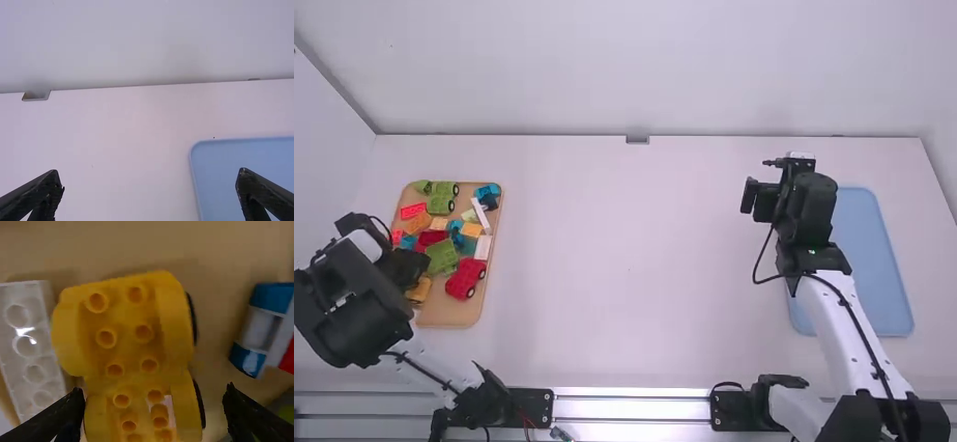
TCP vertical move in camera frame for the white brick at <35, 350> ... up
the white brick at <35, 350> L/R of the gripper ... left
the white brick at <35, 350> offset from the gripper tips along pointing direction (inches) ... 0.3
